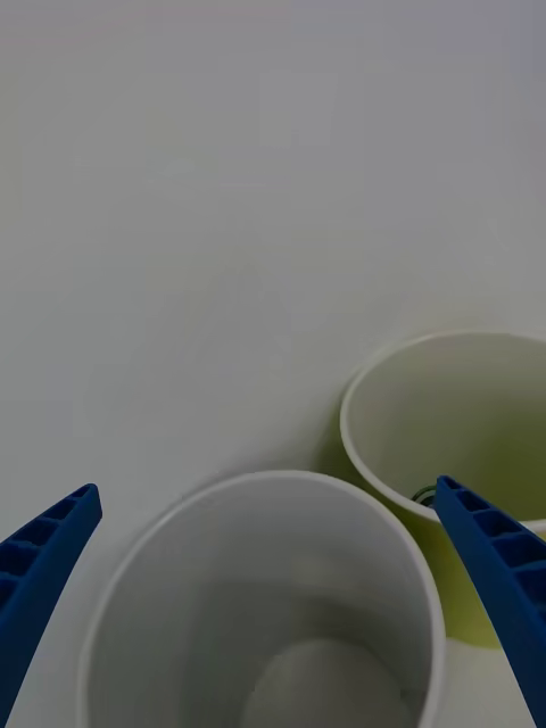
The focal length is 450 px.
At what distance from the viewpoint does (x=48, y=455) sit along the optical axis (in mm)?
273

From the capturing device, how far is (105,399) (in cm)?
28.3

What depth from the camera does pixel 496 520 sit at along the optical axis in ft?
0.384

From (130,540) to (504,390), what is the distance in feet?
1.144

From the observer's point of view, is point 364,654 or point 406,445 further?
point 406,445

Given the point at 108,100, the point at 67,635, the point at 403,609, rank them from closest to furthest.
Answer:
the point at 108,100, the point at 403,609, the point at 67,635

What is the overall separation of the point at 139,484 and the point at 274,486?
97 millimetres

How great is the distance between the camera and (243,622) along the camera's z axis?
1.203 ft

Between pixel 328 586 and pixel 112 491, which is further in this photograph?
pixel 328 586

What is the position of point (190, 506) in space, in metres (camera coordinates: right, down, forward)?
(-0.060, 0.104, 0.330)

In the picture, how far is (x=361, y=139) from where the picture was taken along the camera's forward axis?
12.66 inches

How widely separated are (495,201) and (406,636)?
1.253 ft

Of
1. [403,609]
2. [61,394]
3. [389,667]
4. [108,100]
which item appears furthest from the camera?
[389,667]

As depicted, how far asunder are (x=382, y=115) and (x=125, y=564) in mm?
368

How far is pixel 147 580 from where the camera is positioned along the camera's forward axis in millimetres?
311

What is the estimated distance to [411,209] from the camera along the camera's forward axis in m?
0.371

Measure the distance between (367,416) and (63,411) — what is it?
0.813 feet

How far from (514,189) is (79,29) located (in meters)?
0.394

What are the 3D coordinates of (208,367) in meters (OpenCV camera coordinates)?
(-0.044, 0.001, 0.318)

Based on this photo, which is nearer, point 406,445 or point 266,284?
point 266,284

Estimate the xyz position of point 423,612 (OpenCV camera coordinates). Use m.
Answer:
(0.084, 0.136, 0.245)

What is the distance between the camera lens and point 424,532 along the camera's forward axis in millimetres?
294

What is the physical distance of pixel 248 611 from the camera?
0.367 metres
